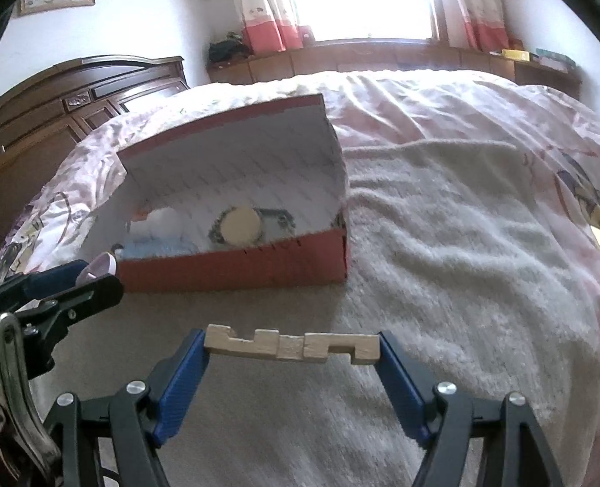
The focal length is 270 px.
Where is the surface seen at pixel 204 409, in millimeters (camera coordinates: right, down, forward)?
(-63, 109, 142)

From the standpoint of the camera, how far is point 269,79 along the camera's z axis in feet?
6.76

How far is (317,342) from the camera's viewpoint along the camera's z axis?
104 millimetres

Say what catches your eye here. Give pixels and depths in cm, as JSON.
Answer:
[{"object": "bed", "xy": [451, 96], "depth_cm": 35.8}, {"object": "cream towel", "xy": [451, 236], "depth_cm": 20.1}]

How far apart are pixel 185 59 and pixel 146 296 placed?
227.8cm

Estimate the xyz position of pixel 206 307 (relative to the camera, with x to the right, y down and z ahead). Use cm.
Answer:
(-7.5, 5.1, 19.8)

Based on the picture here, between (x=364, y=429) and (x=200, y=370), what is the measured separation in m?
0.10

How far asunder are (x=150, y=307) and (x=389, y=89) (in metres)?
0.53

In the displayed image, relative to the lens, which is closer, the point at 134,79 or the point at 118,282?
the point at 118,282

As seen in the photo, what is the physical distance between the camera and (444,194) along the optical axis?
0.766 feet

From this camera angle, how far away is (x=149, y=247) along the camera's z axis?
0.759 ft

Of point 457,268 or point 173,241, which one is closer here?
point 457,268

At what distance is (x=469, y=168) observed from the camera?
0.26 metres

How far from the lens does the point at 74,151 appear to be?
21.30 inches

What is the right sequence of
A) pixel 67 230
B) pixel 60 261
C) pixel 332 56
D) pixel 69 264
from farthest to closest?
pixel 332 56 → pixel 67 230 → pixel 60 261 → pixel 69 264

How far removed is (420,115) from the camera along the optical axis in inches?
13.58

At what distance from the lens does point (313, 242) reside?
0.16 m

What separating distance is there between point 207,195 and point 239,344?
0.24 meters
